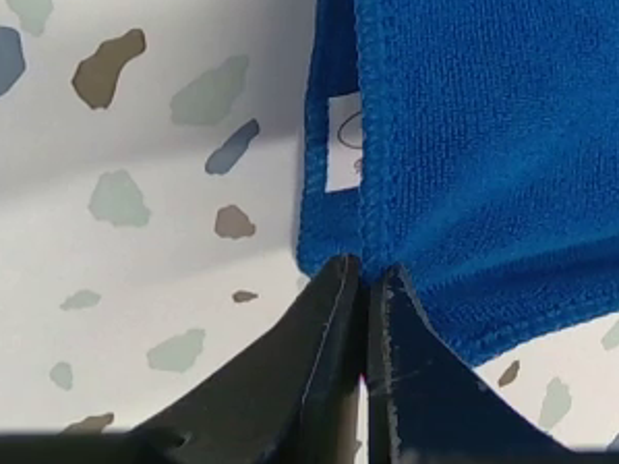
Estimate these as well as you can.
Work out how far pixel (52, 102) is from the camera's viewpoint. 0.173 m
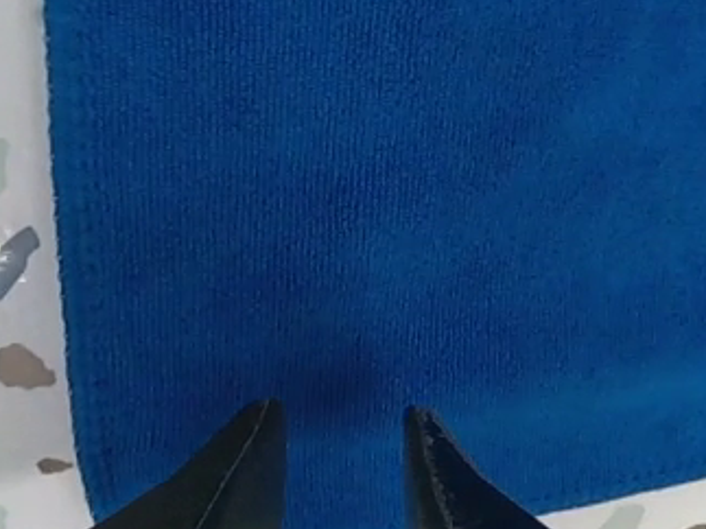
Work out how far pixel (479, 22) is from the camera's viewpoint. 0.146 m
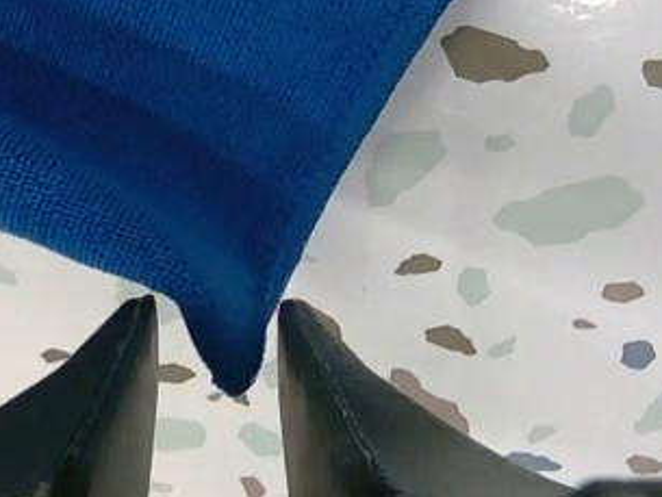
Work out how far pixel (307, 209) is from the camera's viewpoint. 0.163 m
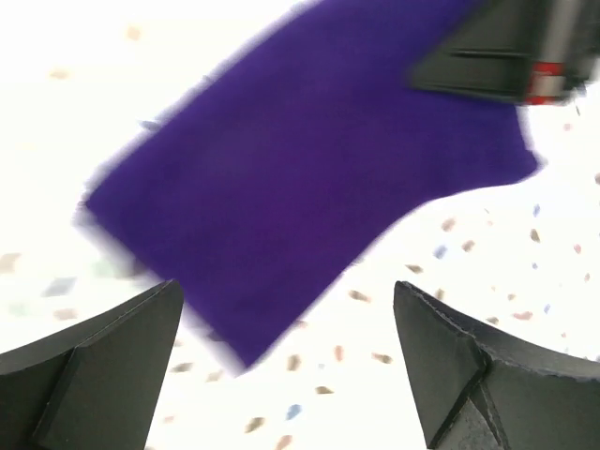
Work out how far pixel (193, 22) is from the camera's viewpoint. 0.261 m
